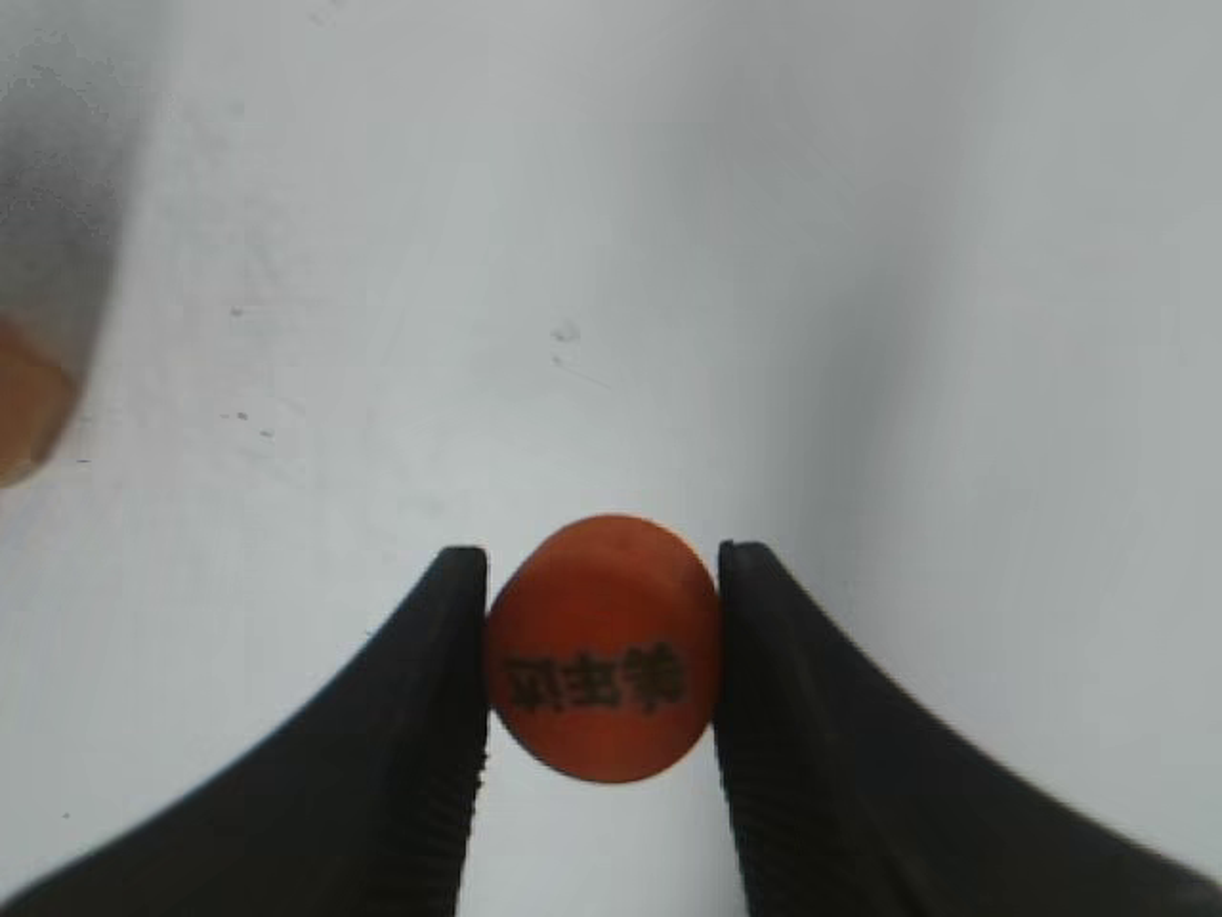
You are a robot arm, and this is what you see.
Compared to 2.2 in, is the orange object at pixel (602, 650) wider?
Nope.
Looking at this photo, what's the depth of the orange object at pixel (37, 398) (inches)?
11.7 in.
